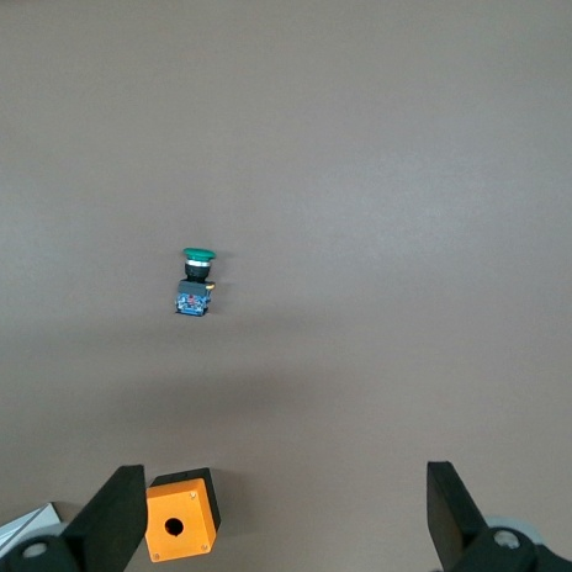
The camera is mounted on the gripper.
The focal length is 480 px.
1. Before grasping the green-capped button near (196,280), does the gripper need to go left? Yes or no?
yes
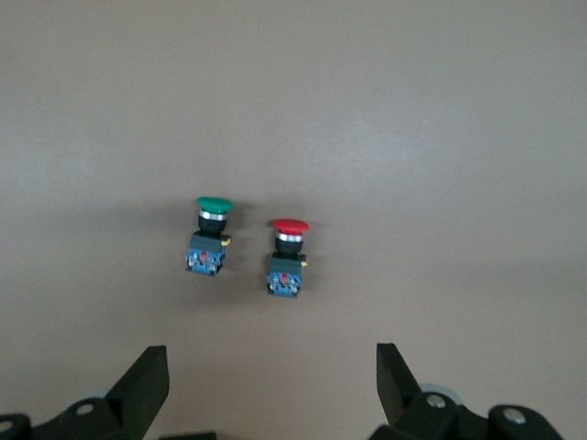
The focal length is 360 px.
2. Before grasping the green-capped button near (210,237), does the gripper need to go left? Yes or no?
yes
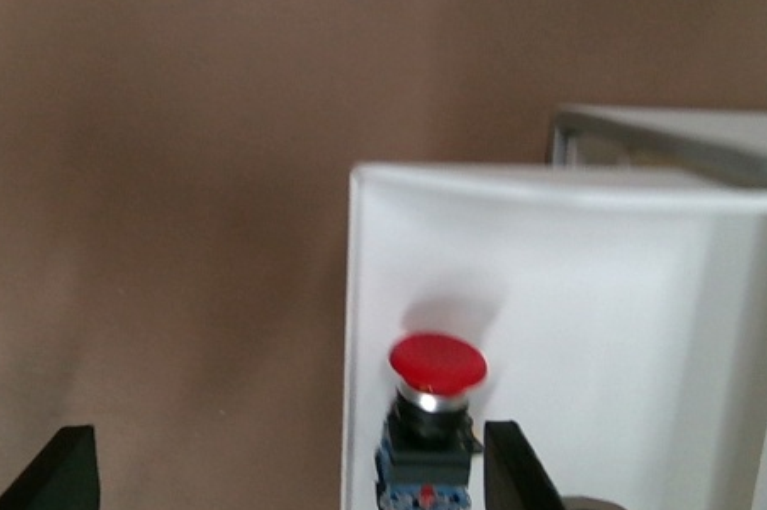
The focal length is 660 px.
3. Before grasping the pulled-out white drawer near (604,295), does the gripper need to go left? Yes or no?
no
